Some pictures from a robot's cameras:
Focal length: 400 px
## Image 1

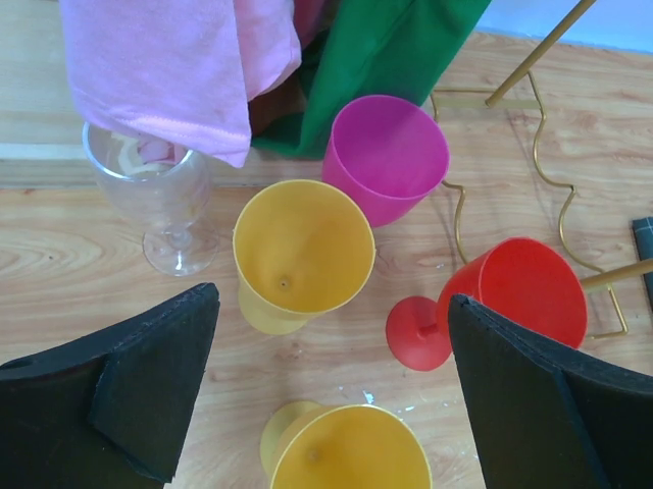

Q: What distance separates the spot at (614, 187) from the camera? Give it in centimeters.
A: 54.0 centimetres.
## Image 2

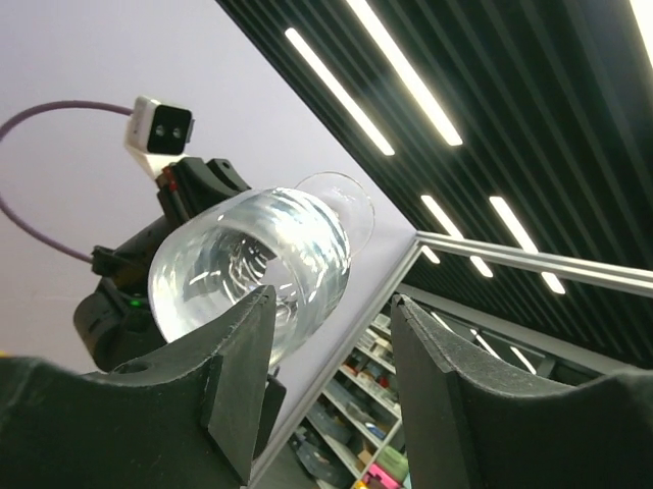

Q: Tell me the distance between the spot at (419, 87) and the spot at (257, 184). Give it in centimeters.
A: 184.0 centimetres.
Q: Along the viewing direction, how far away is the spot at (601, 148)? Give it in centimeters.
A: 190.3 centimetres.
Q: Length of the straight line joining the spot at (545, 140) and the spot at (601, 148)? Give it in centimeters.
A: 27.8 centimetres.
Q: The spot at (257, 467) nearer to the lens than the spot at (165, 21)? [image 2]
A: No.
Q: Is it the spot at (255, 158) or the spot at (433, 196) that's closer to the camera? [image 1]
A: The spot at (255, 158).
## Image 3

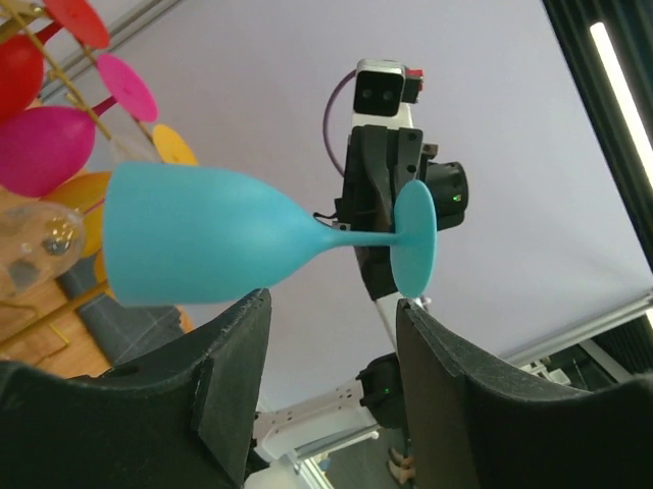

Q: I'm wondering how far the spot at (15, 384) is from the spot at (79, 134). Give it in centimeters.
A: 46.8 centimetres.
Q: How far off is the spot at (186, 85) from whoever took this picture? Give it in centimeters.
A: 80.9 centimetres.
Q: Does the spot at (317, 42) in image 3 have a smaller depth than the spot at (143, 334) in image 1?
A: No.
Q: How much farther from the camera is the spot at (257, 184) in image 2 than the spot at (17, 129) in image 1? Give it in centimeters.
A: 48.4 centimetres.
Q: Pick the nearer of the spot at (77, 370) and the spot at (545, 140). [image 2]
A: The spot at (77, 370).
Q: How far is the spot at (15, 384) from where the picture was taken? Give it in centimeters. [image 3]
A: 3.4 centimetres.
